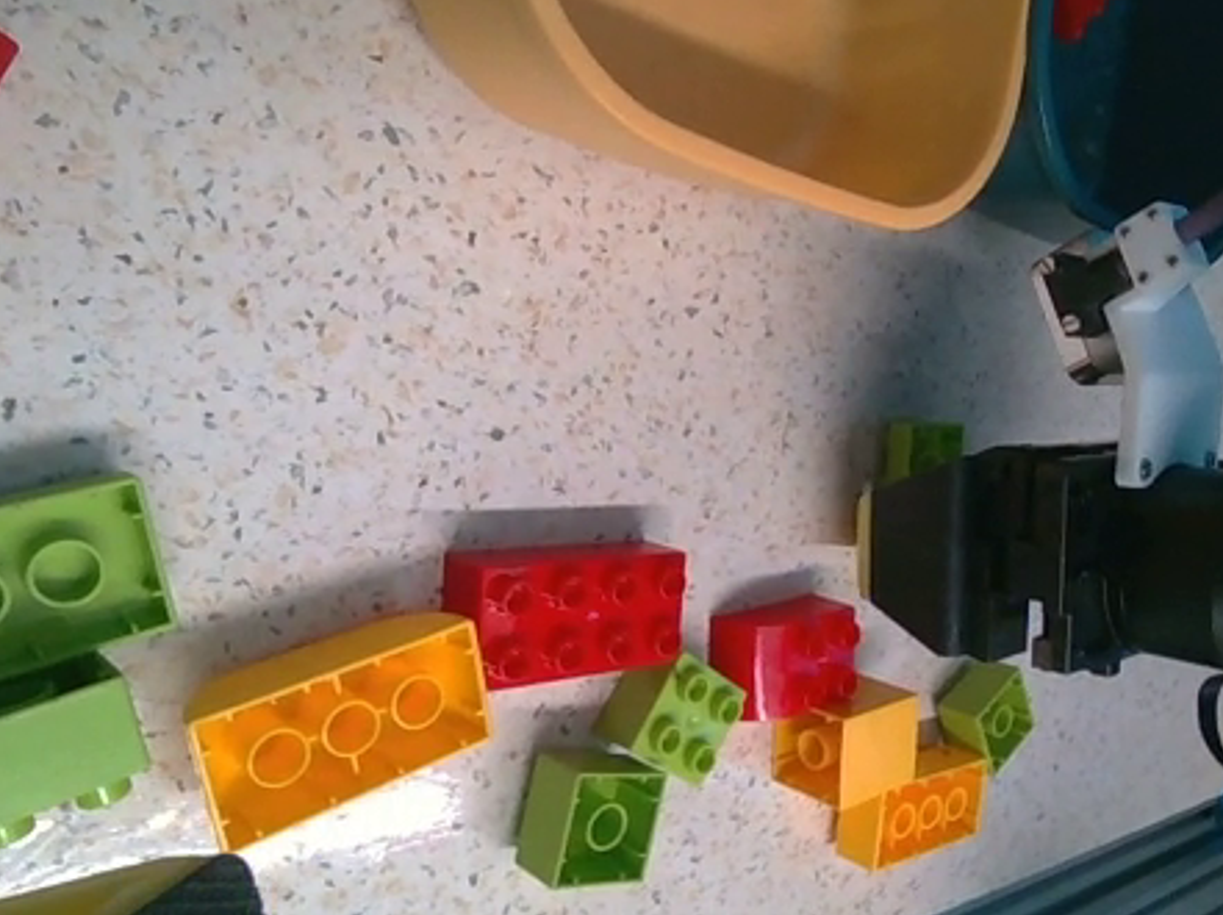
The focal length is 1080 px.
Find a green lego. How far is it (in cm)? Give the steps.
Position in the image: (589, 799)
Edge pixels: (579, 885), (601, 753)
Size in pixels = sqrt((601 - 579)^2 + (885 - 753)^2) = 134 px
Actual size ≈ 3.5 cm
Distance = focal length * actual size / size in pixels = 1080 * 3.5 / 134 = 28.2 cm
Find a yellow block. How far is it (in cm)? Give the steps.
Position in the image: (311, 727)
Edge pixels: (201, 773), (482, 668)
Size in pixels = sqrt((482 - 201)^2 + (773 - 668)^2) = 300 px
Actual size ≈ 6.3 cm
Distance = focal length * actual size / size in pixels = 1080 * 6.3 / 300 = 22.7 cm
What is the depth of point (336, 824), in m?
0.260
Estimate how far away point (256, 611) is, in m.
0.239
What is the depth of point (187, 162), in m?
0.214
